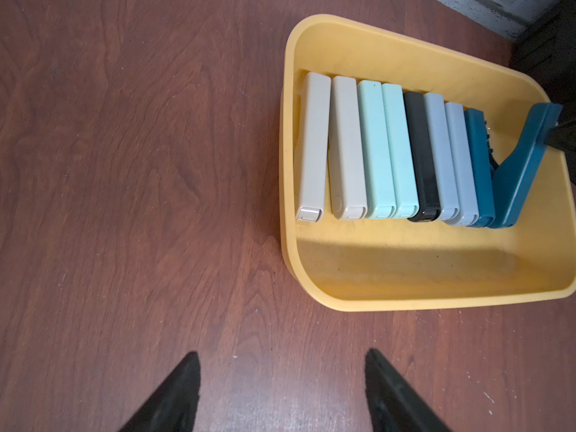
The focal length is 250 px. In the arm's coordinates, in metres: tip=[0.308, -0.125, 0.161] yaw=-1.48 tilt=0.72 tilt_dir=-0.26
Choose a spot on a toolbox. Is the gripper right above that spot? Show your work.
Toolbox: at (522, 163)
Where the gripper would land: (242, 303)
Gap right in the picture ~ 0.304 m
Gap up in the picture ~ 0.138 m
Picture right, in the arm's axes = (cos(yaw), sin(yaw)) = (cos(-1.48), sin(-1.48)) = (0.091, -0.996)
Picture up, in the arm's axes = (-sin(yaw), cos(yaw)) = (0.996, 0.091)
Move = gap right * picture right + gap up * picture up = 0.304 * (0.091, -0.996) + 0.138 * (0.996, 0.091) = (0.165, -0.290) m
New position = tip + move = (0.308, -0.125) + (0.165, -0.290) = (0.473, -0.415) m
Distance to move = sqrt(0.165**2 + (-0.290)**2) = 0.334 m
Lined up (within 0.02 m)? 0.334 >= 0.02, so no
